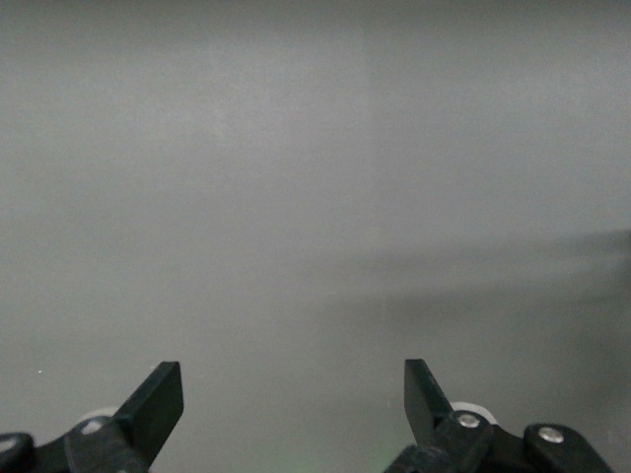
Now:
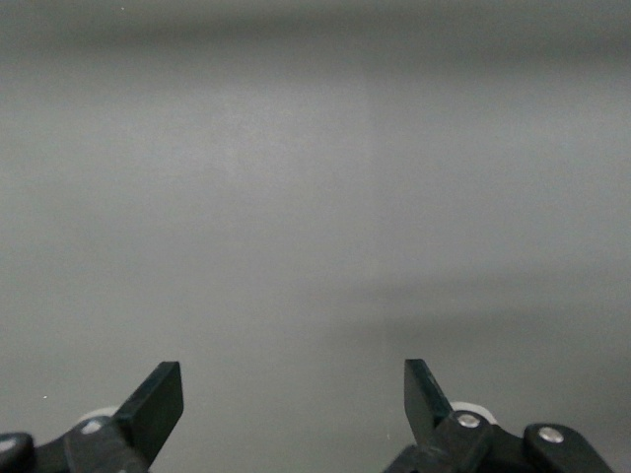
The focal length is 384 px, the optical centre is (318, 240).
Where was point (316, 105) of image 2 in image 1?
[310, 60]
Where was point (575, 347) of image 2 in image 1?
[579, 312]
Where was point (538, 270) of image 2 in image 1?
[544, 234]
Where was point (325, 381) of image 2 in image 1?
[324, 351]
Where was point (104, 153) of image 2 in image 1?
[83, 116]
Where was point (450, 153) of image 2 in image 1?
[452, 110]
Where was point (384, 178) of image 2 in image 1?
[382, 139]
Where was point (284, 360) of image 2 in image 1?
[281, 330]
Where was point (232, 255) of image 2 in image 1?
[224, 223]
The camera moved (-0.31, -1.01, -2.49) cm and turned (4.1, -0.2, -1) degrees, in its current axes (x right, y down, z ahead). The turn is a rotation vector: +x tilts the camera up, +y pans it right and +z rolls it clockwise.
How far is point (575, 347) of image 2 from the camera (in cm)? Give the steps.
Same point in image 1: (579, 312)
Lens distortion: small
Without the rotation = (579, 312) rotated by (-4.1, 0.2, 1) degrees = (584, 346)
Disparity in x = 584 - 575 = 9 px, too small to triangulate
Depth by eye ~ 59.5 cm
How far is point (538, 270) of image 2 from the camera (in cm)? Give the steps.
Same point in image 1: (544, 234)
Lens distortion: small
Without the rotation = (544, 234) rotated by (-4.1, 0.2, 1) degrees = (546, 265)
Disparity in x = 546 - 538 = 8 px, too small to triangulate
Depth by eye ~ 58.1 cm
